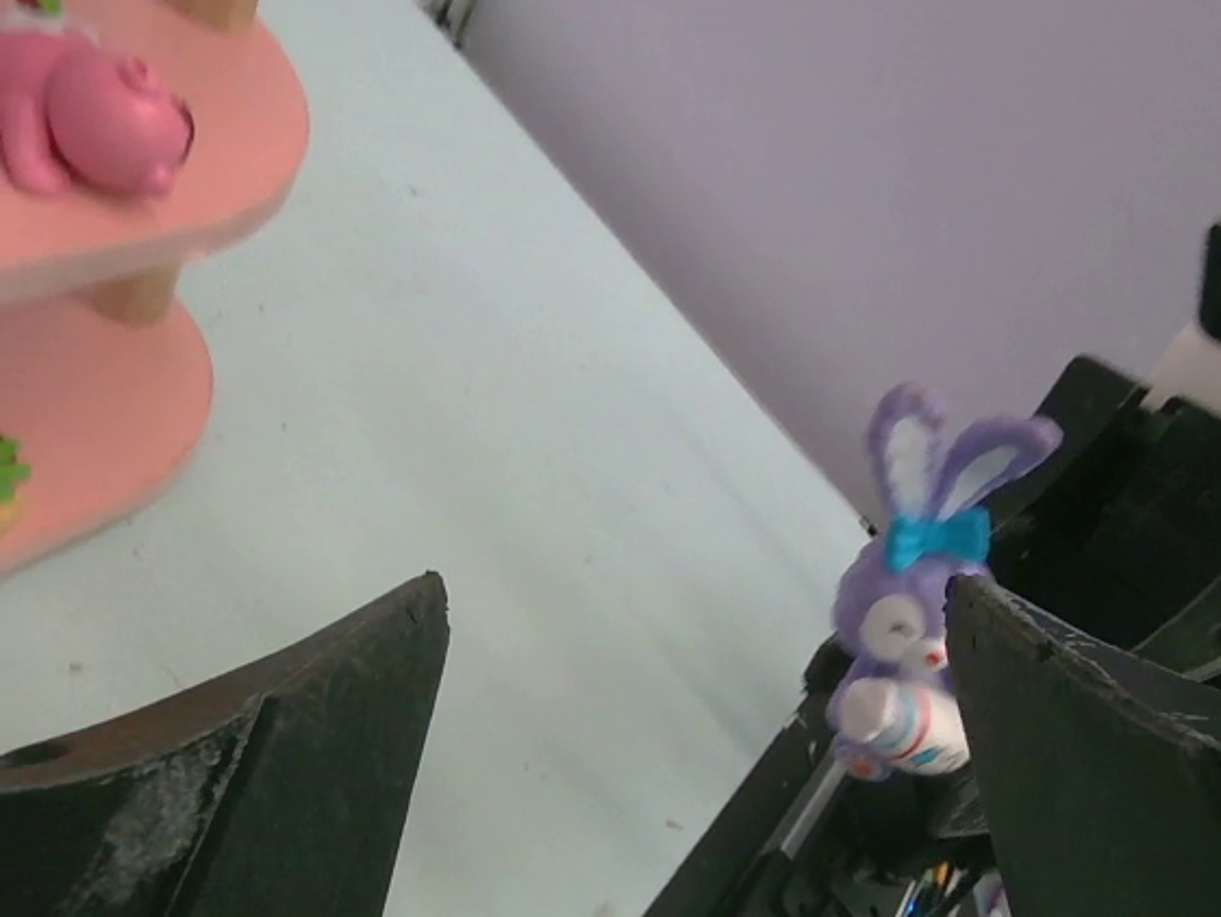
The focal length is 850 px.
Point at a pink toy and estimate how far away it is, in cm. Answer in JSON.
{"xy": [90, 114], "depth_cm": 22.1}
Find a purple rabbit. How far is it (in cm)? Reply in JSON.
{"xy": [935, 483], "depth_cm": 17.9}
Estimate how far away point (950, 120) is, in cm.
65.4
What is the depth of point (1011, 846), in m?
0.12
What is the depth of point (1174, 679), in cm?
9.7
